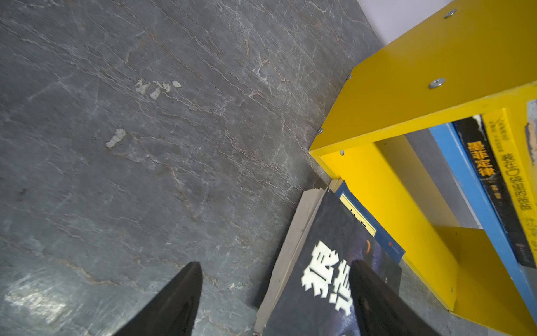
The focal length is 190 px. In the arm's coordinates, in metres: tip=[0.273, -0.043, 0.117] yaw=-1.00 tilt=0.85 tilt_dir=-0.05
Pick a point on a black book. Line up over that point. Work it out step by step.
Black book: at (482, 163)
Where the gripper would land: (210, 239)
Error right in the image ≈ 0.172 m
Error up in the image ≈ 0.063 m
Image right, in the arm's axes = (cos(yaw), sin(yaw)) = (cos(-1.00), sin(-1.00)) = (0.540, -0.841)
Image up, in the arm's axes = (-sin(yaw), cos(yaw)) = (0.841, 0.540)
Move = error right × image right + error up × image up = 0.172 × (0.540, -0.841) + 0.063 × (0.841, 0.540) = (0.146, -0.111) m
Goal = tip + move = (0.273, -0.043) + (0.146, -0.111) = (0.419, -0.154) m
Distance to move = √(0.146² + (-0.111)²) = 0.183 m
Lined up already (within 0.02 m)? 0.183 ≥ 0.02, so no
